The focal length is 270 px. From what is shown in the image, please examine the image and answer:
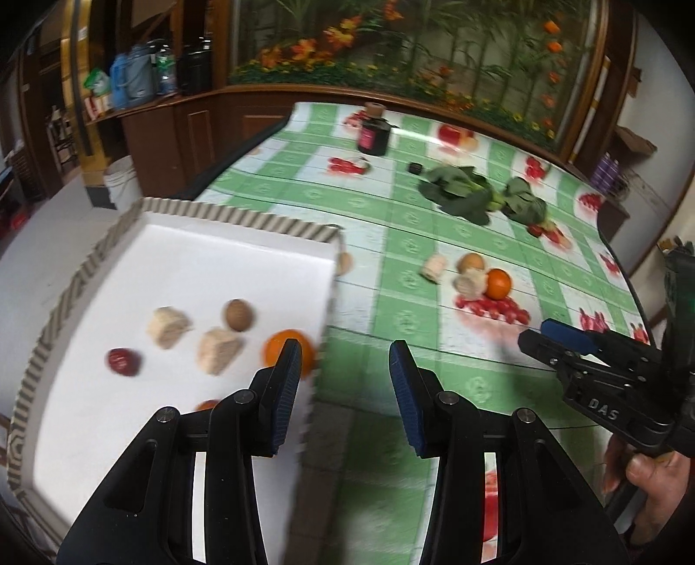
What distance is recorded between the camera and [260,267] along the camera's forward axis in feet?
0.75

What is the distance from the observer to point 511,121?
37.17 inches

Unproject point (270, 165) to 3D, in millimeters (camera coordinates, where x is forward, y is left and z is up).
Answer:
(364, 111, 178)

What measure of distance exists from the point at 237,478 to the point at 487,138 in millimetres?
612

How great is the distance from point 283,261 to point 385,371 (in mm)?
129

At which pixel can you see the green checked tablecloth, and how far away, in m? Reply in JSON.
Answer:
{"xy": [391, 226], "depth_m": 0.296}

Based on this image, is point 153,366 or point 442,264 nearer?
point 153,366

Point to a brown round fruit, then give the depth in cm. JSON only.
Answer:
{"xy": [238, 315], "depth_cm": 17.6}

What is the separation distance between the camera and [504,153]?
1.450ft

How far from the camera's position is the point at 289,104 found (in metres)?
1.01

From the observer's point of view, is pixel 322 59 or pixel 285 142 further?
pixel 322 59

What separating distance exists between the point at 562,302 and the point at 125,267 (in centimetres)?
49.8

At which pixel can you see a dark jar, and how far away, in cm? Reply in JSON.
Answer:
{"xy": [374, 135], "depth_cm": 39.7}

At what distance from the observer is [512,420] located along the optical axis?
6.4cm

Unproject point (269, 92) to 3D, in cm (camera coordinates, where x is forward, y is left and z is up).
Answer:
(96.0, 34.1, 87.7)

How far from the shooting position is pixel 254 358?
0.18 m

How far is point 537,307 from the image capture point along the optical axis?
0.809 feet

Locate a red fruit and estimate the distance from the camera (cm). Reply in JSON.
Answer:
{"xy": [124, 362], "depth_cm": 13.5}

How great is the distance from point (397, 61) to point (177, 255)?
123.7 centimetres

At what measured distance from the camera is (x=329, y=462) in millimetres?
140

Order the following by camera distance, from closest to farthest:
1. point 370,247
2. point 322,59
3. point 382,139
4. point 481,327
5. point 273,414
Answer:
point 273,414, point 481,327, point 370,247, point 382,139, point 322,59
